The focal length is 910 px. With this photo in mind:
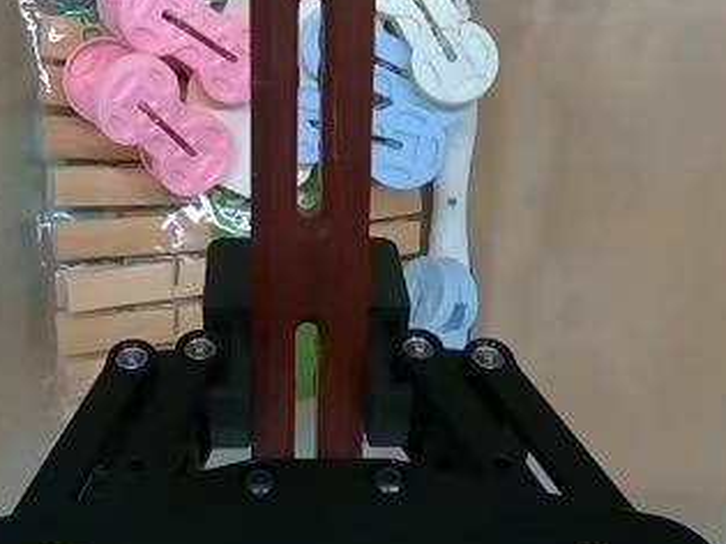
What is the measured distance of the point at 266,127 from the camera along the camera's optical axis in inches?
5.88

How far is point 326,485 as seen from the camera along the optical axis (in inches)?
4.99

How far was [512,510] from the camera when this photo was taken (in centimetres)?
12.6

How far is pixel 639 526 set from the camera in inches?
4.93

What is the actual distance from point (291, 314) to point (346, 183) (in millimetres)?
25

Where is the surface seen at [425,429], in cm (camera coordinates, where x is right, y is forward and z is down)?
(1.0, 15.7, 2.6)

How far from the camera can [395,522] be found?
0.123 m

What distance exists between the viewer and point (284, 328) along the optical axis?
0.159 meters

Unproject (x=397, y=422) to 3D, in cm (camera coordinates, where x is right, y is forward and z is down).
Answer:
(0.5, 16.2, 2.6)

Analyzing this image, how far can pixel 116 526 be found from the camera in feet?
0.389

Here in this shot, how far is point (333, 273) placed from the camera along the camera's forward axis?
15.8 centimetres

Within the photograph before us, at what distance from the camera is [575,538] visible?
123 millimetres

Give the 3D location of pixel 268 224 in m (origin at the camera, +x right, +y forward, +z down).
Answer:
(-0.016, 0.154, -0.008)
